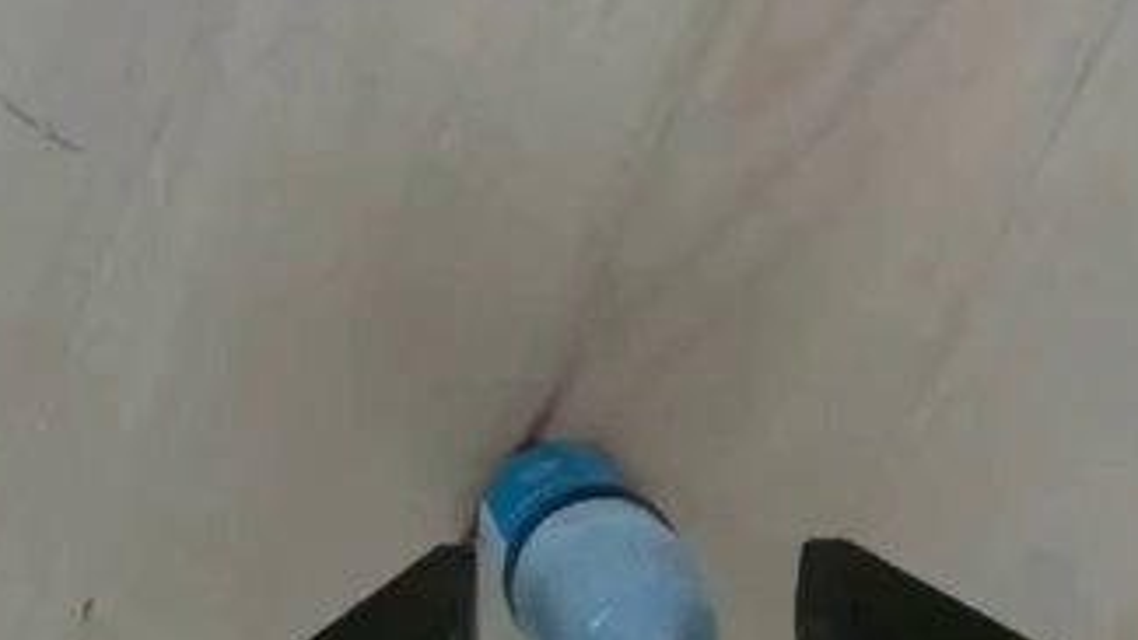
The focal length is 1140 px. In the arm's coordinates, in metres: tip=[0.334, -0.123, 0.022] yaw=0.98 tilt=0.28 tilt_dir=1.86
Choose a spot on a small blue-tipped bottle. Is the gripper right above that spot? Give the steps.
Small blue-tipped bottle: at (586, 550)
Spot straight below the gripper: (626, 598)
Gap right in the image ≈ -0.005 m
Gap up in the image ≈ 0.006 m
Image right, in the arm's axes = (cos(yaw), sin(yaw)) = (cos(0.98), sin(0.98)) = (0.557, 0.830)
Image up, in the arm's axes = (-sin(yaw), cos(yaw)) = (-0.830, 0.557)
Move = gap right * image right + gap up * image up = -0.005 * (0.557, 0.830) + 0.006 * (-0.830, 0.557) = (-0.008, -0.001) m
Goal = tip + move = (0.334, -0.123) + (-0.008, -0.001) = (0.326, -0.124) m
Length of the move = sqrt((-0.008)^2 + (-0.001)^2) = 0.008 m
Lined up (within 0.02 m)? 0.008 < 0.02, so yes
